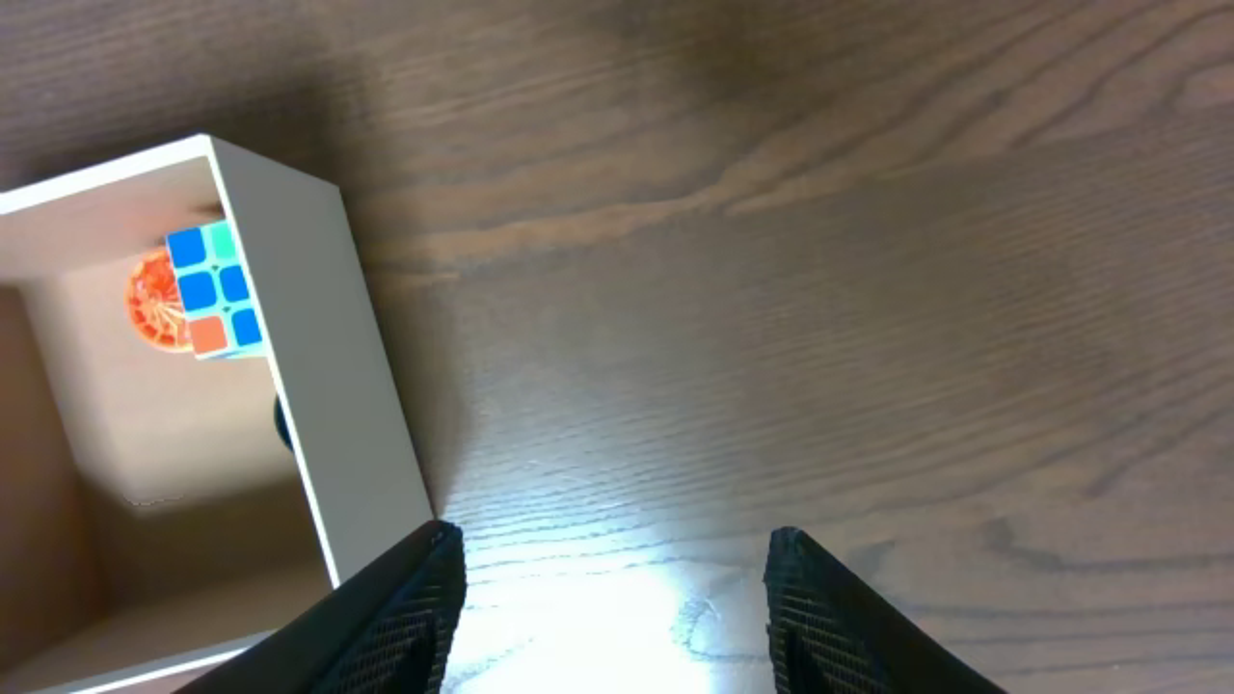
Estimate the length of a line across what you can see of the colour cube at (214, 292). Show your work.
Physical size ≈ 5.7 cm
Endpoints: (198, 228), (231, 356)
Size in pixels = √((231 − 198)² + (356 − 228)²) = 132 px
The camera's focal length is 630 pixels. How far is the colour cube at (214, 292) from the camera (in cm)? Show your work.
Distance = focal length × physical size / size in pixels = 630 × 5.7 / 132 = 27.2 cm
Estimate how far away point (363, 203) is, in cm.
31.9
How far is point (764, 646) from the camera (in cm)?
32.4
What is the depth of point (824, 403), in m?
0.316
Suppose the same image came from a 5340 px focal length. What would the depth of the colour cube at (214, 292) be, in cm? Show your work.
Distance = focal length × physical size / size in pixels = 5340 × 5.7 / 132 = 230.6 cm
